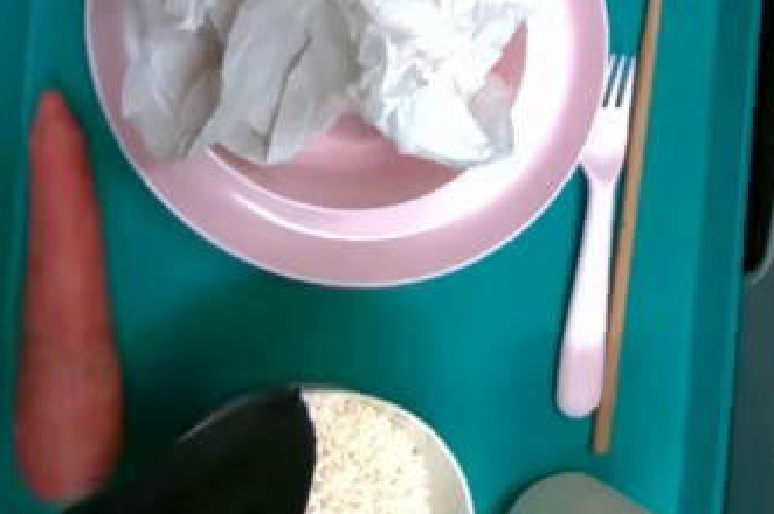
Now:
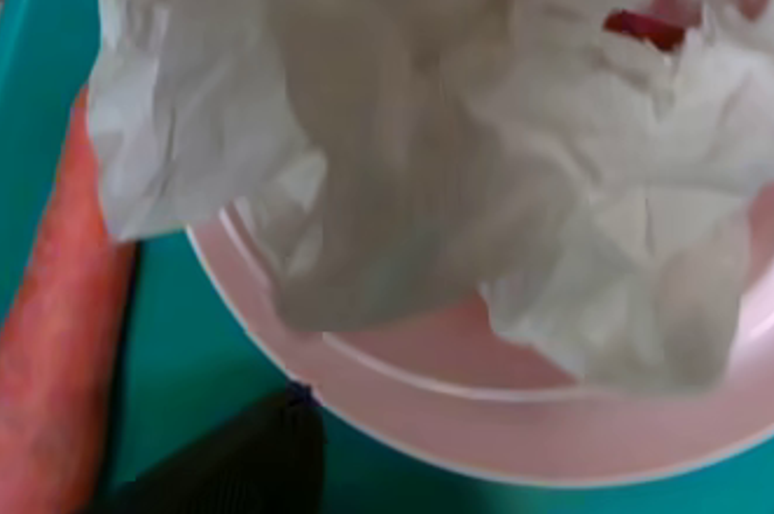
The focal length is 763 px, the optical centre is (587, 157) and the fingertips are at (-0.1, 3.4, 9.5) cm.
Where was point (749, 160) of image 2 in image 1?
[494, 34]
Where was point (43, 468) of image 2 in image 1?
[97, 383]
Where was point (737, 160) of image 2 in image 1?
[488, 35]
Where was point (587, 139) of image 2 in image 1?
[417, 39]
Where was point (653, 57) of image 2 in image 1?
out of view
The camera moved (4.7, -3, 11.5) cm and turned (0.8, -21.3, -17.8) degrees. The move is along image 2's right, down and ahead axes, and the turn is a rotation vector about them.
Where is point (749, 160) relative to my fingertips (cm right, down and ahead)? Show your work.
In image 1: (494, 34)
Lens distortion: small
Corrected for the turn = (494, 34) rotated by (-0.8, 21.3, 17.8) degrees = (820, 63)
Disparity in y = 63 − 160 = -97 px
Pixels from centre = 63 − 157 = -94 px
Depth = (focal length × move down − pixels from centre × move ahead) ÷ disparity = (763 × (-3) − (-94) × 11.5) ÷ (-97) = (-2289 − (-1081)) ÷ (-97) = -1208 ÷ (-97) = 12.5 cm
Right of the camera = (x − centre x) × depth ÷ focal length = (749 − 587) × 12.5 ÷ 763 = 2.7 cm
Down from the camera = (y − centre y) × depth ÷ focal length = (160 − 157) × 12.5 ÷ 763 = 0.0 cm
Offset = (right, down, depth) − fingertips = (2.7, 0.0, 12.5) − (-0.1, 3.4, 9.5) = (2.8, -3.4, 3.0) cm
If I closed now, would that point be between the fingertips? no
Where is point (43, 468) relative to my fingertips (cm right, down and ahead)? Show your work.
In image 1: (97, 383)
Lens distortion: small
Corrected for the turn = (97, 383) rotated by (-0.8, 21.3, 17.8) degrees = (391, 262)
Disparity in x = 391 − 43 = 348 px
Pixels from centre = 391 − 587 = -196 px
Depth = (focal length × move right − pixels from centre × move ahead) ÷ disparity = (763 × 4.7 − (-196) × 11.5) ÷ 348 = (3586.1 − (-2254)) ÷ 348 = 5840.1 ÷ 348 = 16.8 cm
Right of the camera ≈ -12.2 cm
Down from the camera ≈ 7.0 cm
Offset = (right, down, depth) − fingertips = (-12.2, 7.0, 16.8) − (-0.1, 3.4, 9.5) = (-12.1, 3.6, 7.3) cm
If I closed now, would that point be between the fingertips? no
